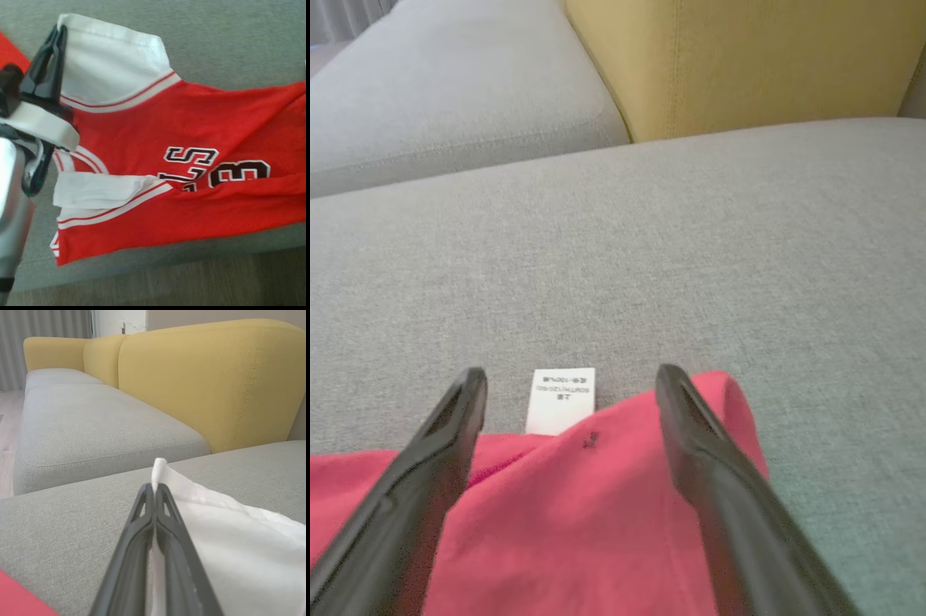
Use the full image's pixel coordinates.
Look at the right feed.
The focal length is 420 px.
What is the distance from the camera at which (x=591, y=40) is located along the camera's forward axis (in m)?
0.70

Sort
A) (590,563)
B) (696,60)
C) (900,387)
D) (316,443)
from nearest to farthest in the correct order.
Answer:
1. (590,563)
2. (316,443)
3. (900,387)
4. (696,60)

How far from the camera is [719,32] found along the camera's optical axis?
1.329 feet

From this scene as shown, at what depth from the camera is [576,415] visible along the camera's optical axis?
165 mm

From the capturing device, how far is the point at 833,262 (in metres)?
0.23

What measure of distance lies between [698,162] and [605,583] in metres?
0.28

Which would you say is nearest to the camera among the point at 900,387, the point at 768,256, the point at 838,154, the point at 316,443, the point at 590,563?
the point at 590,563

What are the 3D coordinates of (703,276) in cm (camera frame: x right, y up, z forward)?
(4.3, 1.6, 22.5)

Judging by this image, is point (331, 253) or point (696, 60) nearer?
point (331, 253)

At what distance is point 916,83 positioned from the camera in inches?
18.63

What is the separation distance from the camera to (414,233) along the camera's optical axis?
0.26 metres

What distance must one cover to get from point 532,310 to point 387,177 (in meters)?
0.39

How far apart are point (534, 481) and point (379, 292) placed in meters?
0.15

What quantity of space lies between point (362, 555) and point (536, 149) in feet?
1.61

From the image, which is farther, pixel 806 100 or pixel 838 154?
pixel 806 100

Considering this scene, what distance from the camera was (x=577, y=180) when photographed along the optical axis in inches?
11.88

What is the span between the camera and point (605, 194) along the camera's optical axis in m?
0.28

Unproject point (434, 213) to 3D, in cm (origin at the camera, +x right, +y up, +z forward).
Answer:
(-12.6, 6.5, 28.1)

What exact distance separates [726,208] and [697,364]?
0.398 feet

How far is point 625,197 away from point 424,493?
9.46 inches

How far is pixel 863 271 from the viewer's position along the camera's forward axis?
0.23m

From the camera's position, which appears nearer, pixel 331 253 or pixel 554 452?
pixel 554 452

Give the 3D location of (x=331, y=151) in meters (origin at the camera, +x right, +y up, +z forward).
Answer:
(-0.341, 0.188, 0.467)
